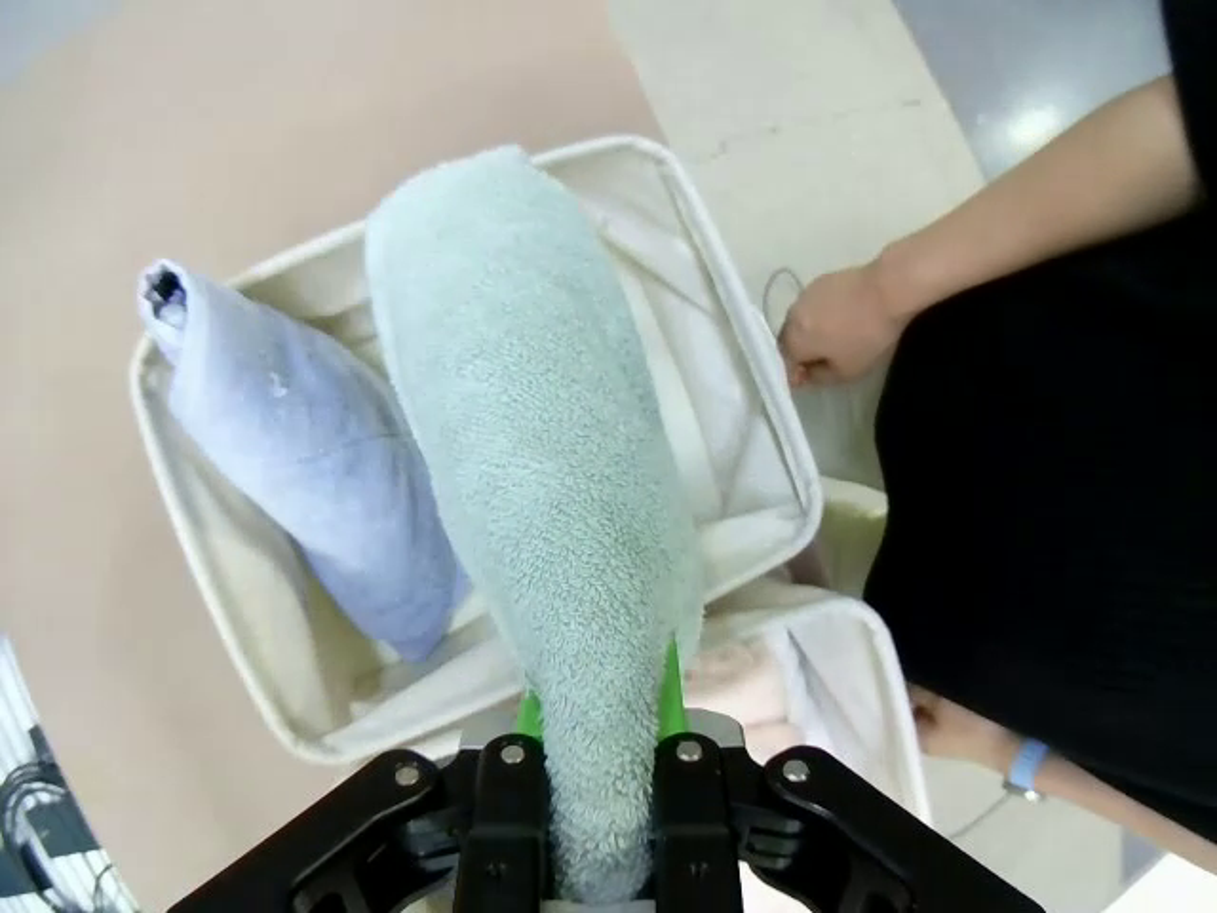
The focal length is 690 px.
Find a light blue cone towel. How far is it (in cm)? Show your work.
Position in the image: (508, 337)
Edge pixels: (461, 556), (679, 485)
Size in pixels = sqrt((679 - 461)^2 + (556 - 485)^2) = 229 px
Physical size: about 4.9 cm
Distance from the camera = focal length * physical size / size in pixels = 690 * 4.9 / 229 = 14.8 cm
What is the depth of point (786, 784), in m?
0.092
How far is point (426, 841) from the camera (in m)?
0.094
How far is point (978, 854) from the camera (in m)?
1.455
